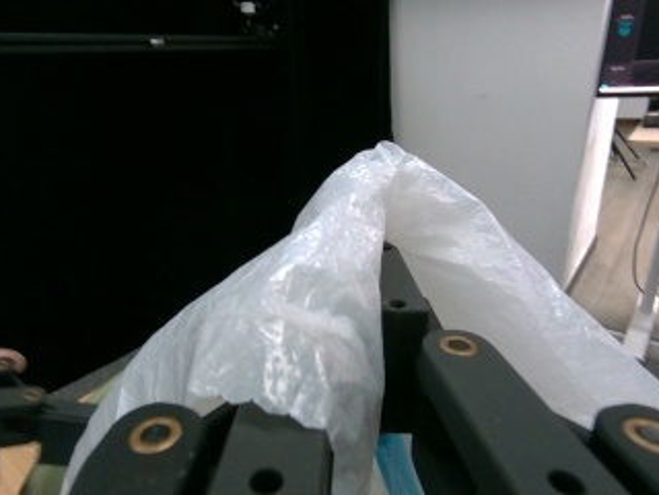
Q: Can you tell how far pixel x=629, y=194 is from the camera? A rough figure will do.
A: Roughly 309 cm.
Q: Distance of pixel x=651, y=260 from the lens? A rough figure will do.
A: It's 165 cm away.
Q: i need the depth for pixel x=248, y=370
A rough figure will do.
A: About 7 cm from the camera.
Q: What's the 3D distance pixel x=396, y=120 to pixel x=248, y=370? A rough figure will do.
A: It comes to 192 cm.
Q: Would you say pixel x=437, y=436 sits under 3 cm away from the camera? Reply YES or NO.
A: NO
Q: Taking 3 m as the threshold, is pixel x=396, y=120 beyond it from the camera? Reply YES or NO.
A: NO
